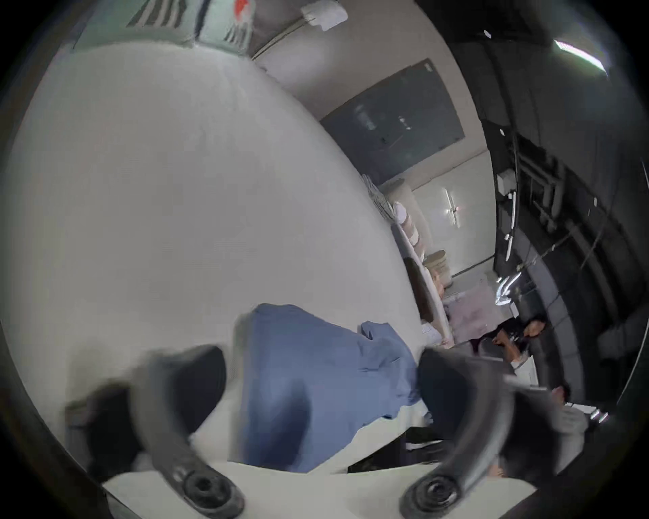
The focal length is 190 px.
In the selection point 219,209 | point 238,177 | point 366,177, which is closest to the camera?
point 219,209

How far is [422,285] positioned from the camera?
6.170 feet

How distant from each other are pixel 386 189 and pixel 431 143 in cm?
112.0

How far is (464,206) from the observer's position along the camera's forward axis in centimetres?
326.5

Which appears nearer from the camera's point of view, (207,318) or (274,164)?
(207,318)

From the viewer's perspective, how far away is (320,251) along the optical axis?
0.308 metres

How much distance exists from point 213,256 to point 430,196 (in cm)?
383.9

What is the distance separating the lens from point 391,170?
2.832m

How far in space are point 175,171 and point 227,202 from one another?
67 mm

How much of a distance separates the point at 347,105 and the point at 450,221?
311.7 centimetres

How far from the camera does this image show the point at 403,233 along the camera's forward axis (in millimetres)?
2545

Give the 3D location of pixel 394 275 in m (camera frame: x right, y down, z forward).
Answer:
(0.279, 0.065, 0.733)

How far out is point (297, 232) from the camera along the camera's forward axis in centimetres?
27.5

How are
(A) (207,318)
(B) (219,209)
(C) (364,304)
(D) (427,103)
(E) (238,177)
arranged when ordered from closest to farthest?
(A) (207,318)
(B) (219,209)
(E) (238,177)
(C) (364,304)
(D) (427,103)

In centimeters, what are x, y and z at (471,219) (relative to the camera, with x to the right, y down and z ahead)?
(332.9, -91.8, 349.1)

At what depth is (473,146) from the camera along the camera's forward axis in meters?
2.313

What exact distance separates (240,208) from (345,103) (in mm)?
2806

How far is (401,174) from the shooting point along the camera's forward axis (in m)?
2.875

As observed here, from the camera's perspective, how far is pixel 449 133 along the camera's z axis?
88.02 inches

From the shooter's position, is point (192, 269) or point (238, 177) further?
point (238, 177)

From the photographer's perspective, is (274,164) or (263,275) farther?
(274,164)

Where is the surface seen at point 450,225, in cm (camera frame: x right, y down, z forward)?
(277.7, -76.0, 365.0)

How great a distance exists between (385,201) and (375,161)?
178.0 cm
